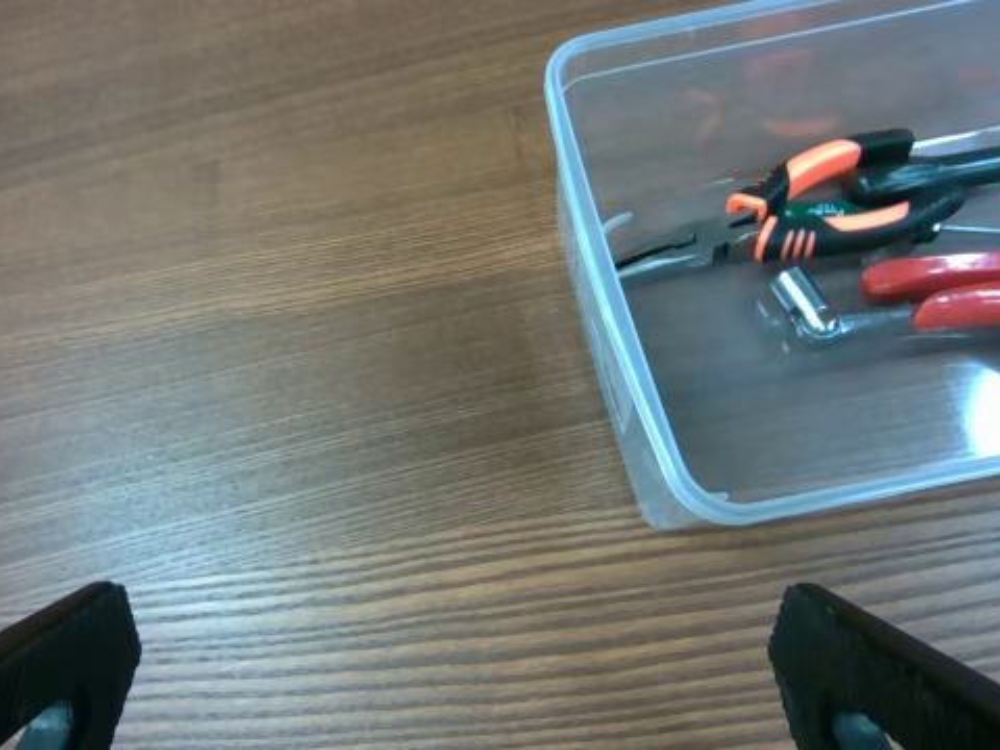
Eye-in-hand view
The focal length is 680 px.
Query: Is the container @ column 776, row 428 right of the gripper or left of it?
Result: Right.
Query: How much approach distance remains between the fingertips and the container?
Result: 18.2 centimeters.
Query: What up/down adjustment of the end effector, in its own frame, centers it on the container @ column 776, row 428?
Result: Down: 7.6 centimeters.
